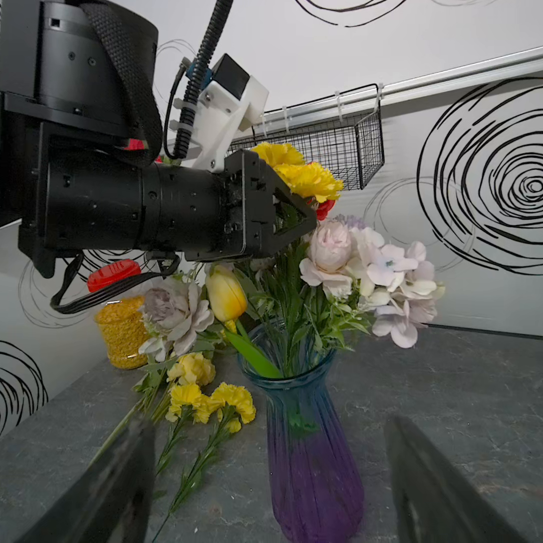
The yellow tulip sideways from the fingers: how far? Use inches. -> 1.5 to the left
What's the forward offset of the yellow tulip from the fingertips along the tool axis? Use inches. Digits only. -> 6.8
